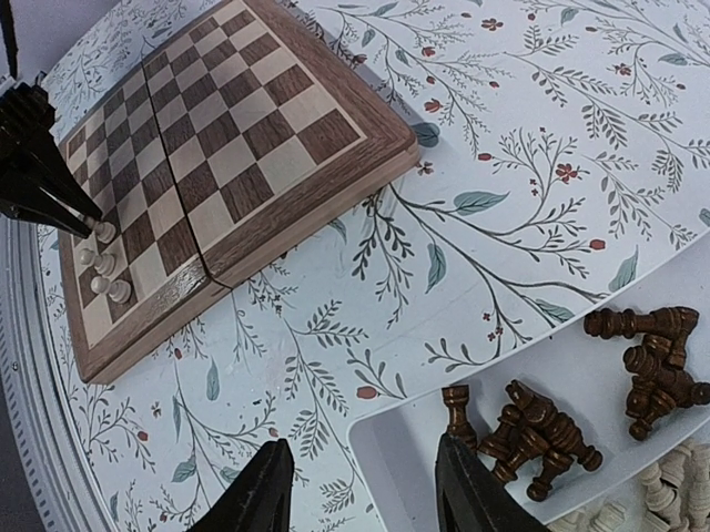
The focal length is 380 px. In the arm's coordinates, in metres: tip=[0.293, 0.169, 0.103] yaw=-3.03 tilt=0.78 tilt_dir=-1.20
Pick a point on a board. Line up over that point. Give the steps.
Board: at (242, 137)
Going straight down, the gripper lands at: (406, 419)
Gap right in the image ≈ -0.095 m
Gap up in the image ≈ 0.174 m
Image right, in the arm's axes = (cos(yaw), sin(yaw)) = (cos(-3.03), sin(-3.03)) = (-0.994, -0.111)
Image up, in the arm's axes = (-sin(yaw), cos(yaw)) = (0.111, -0.994)
Move = gap right · image right + gap up · image up = -0.095 · (-0.994, -0.111) + 0.174 · (0.111, -0.994) = (0.114, -0.162) m
Target = tip + move = (0.293, 0.169) + (0.114, -0.162) = (0.407, 0.007) m
Length of the move = √(0.114² + (-0.162)²) = 0.198 m
Lined up before the move (within 0.02 m)? 0.198 ≥ 0.02, so no
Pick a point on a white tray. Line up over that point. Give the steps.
White tray: at (575, 368)
Going straight down, the gripper lands at: (406, 419)
Gap right in the image ≈ 0.089 m
Gap up in the image ≈ 0.018 m
Image right, in the arm's axes = (cos(yaw), sin(yaw)) = (cos(-3.03), sin(-3.03)) = (-0.994, -0.111)
Image up, in the arm's axes = (-sin(yaw), cos(yaw)) = (0.111, -0.994)
Move = gap right · image right + gap up · image up = 0.089 · (-0.994, -0.111) + 0.018 · (0.111, -0.994) = (-0.086, -0.028) m
Target = tip + move = (0.293, 0.169) + (-0.086, -0.028) = (0.207, 0.141) m
Length of the move = √((-0.086)² + (-0.028)²) = 0.090 m
Lined up before the move (within 0.02 m)? 0.090 ≥ 0.02, so no
